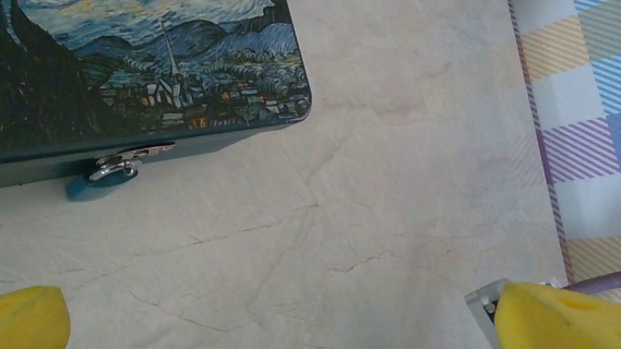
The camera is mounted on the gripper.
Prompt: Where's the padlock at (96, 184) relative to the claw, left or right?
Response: Left.

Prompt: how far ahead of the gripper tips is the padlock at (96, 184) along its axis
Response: About 0.088 metres.

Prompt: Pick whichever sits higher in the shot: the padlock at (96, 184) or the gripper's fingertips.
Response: The padlock at (96, 184).

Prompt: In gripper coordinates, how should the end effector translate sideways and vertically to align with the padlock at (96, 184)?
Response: Left by 0.077 metres, down by 0.022 metres.

